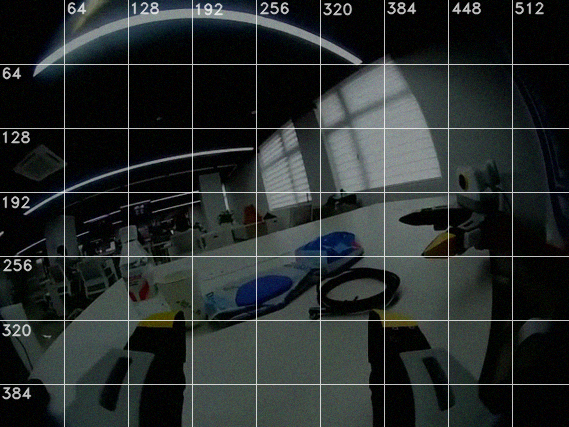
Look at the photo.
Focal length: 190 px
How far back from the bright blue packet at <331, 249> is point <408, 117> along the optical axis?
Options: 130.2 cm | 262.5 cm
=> 130.2 cm
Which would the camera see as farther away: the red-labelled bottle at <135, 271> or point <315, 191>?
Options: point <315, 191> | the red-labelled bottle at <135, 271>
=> point <315, 191>
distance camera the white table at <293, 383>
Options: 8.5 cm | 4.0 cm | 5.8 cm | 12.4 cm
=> 12.4 cm
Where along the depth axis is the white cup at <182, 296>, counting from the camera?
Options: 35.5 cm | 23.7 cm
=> 23.7 cm
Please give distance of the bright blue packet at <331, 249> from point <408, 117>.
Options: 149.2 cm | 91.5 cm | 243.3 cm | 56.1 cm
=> 243.3 cm
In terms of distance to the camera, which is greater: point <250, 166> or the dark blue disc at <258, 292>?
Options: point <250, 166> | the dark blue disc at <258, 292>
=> point <250, 166>
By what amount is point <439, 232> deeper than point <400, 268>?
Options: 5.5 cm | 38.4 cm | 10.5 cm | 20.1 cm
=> 10.5 cm
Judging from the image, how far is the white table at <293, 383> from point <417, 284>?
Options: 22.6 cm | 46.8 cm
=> 22.6 cm
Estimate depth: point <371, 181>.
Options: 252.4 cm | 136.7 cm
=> 252.4 cm
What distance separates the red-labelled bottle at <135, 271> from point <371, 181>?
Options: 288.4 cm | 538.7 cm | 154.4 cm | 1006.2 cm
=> 288.4 cm
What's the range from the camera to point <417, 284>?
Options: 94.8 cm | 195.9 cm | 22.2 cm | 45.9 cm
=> 22.2 cm
